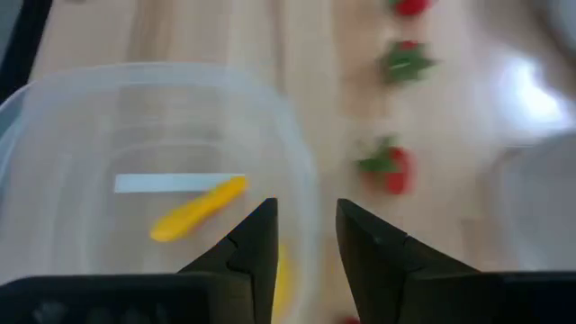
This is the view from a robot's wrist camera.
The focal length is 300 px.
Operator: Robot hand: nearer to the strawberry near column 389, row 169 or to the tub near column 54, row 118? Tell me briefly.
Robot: Should be the strawberry.
